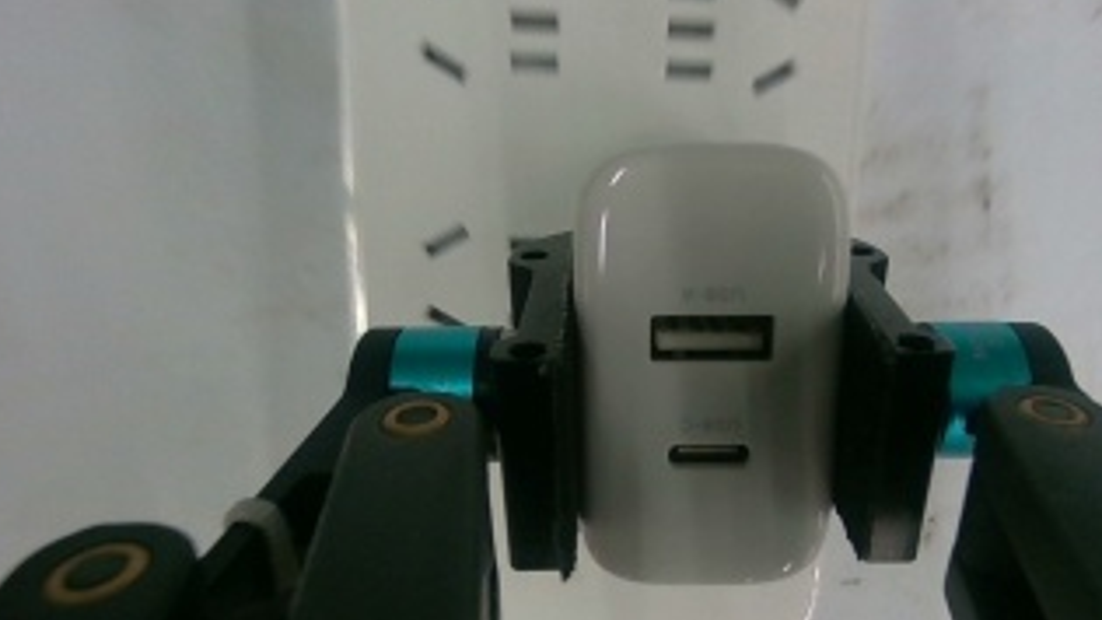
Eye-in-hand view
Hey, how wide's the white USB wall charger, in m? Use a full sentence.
The white USB wall charger has a width of 0.033 m.
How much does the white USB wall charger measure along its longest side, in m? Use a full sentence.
End to end, the white USB wall charger spans about 0.059 m.
